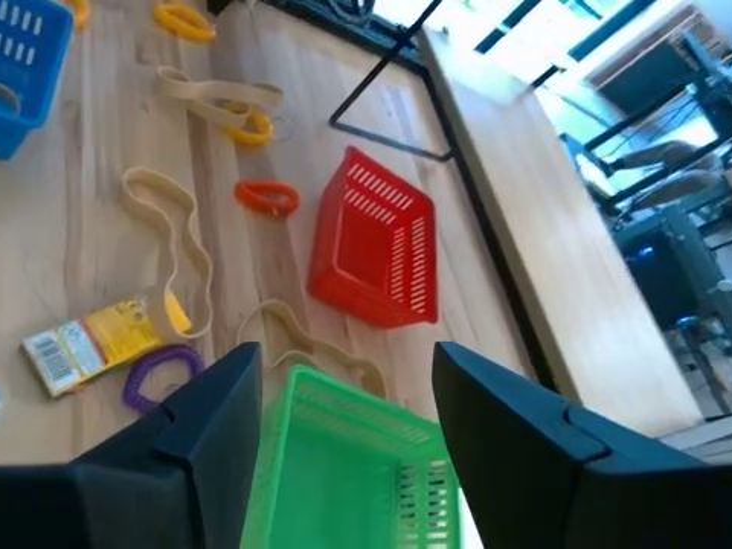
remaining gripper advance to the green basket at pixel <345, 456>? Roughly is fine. around 0.21 m
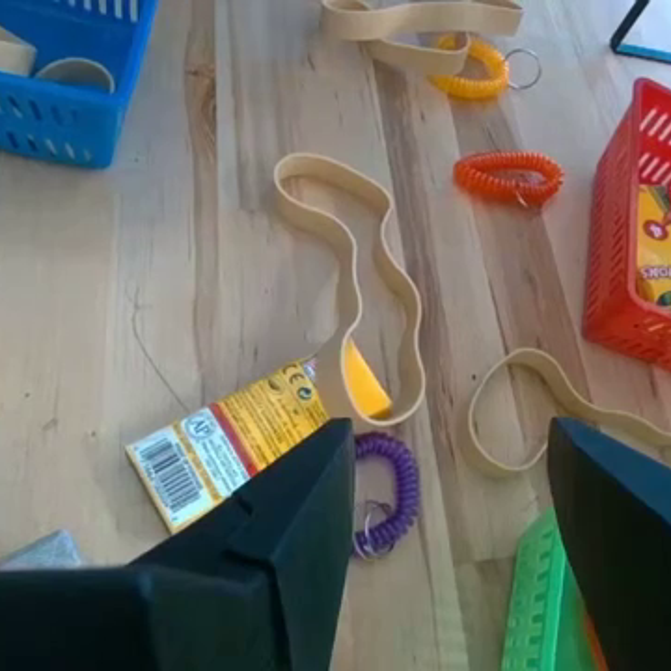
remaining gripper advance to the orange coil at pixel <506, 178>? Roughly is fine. around 0.26 m
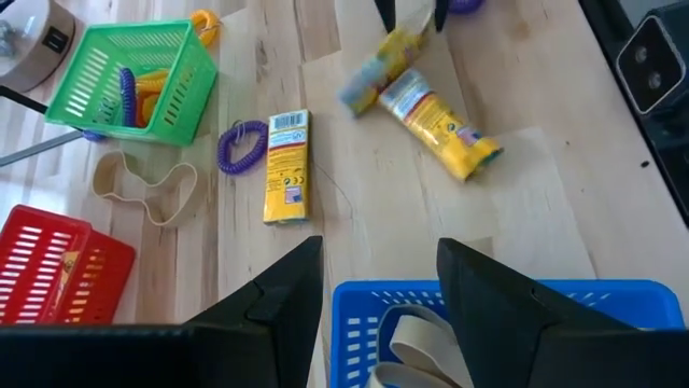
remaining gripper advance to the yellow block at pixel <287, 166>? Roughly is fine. around 0.17 m
